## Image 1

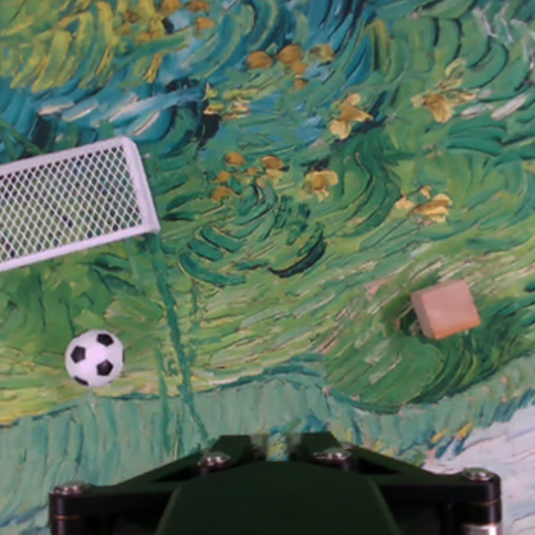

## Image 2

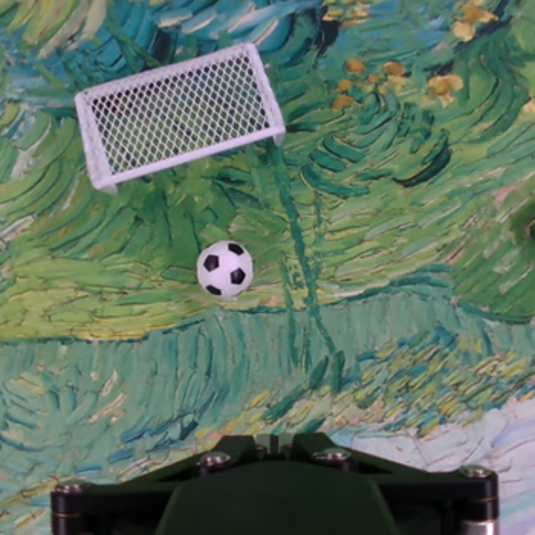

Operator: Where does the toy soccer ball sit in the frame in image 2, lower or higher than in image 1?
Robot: higher
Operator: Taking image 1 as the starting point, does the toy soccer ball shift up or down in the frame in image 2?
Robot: up
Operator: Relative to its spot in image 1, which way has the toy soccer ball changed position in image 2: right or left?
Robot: right
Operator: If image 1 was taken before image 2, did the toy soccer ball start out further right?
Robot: no
